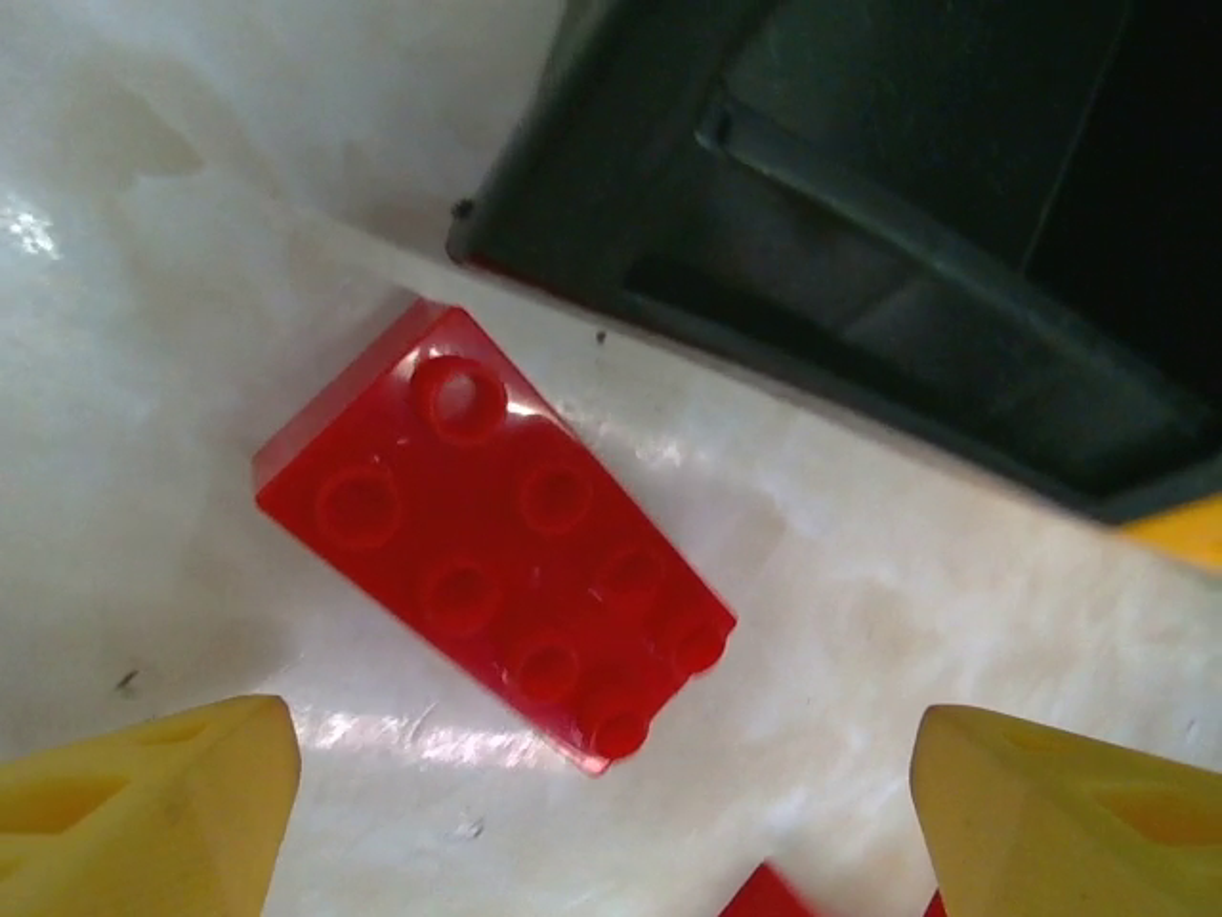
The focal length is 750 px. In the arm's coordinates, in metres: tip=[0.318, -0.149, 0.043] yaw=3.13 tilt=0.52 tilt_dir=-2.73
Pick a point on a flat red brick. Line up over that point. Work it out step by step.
Flat red brick: at (499, 558)
Where the gripper would land: (574, 704)
Gap right in the image: about -0.009 m
Gap up in the image: about 0.022 m
Image right, in the arm's axes = (cos(yaw), sin(yaw)) = (cos(3.13), sin(3.13)) = (-1.000, 0.012)
Image up, in the arm's axes = (-sin(yaw), cos(yaw)) = (-0.012, -1.000)
Move = gap right * image right + gap up * image up = -0.009 * (-1.000, 0.012) + 0.022 * (-0.012, -1.000) = (0.009, -0.022) m
New position = tip + move = (0.318, -0.149) + (0.009, -0.022) = (0.327, -0.171) m
Distance to move = sqrt(0.009^2 + (-0.022)^2) = 0.024 m
Already lined up (within 0.02 m)? 0.024 >= 0.02, so no
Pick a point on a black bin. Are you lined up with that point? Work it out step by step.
Black bin: at (900, 249)
Where the gripper would land: (574, 704)
Gap right in the image: about 0.025 m
Gap up in the image: about 0.059 m
Image right, in the arm's axes = (cos(yaw), sin(yaw)) = (cos(3.13), sin(3.13)) = (-1.000, 0.012)
Image up, in the arm's axes = (-sin(yaw), cos(yaw)) = (-0.012, -1.000)
Move = gap right * image right + gap up * image up = 0.025 * (-1.000, 0.012) + 0.059 * (-0.012, -1.000) = (-0.026, -0.059) m
New position = tip + move = (0.318, -0.149) + (-0.026, -0.059) = (0.292, -0.208) m
Distance to move = sqrt((-0.026)^2 + (-0.059)^2) = 0.064 m
Lined up (within 0.02 m)? 0.064 >= 0.02, so no
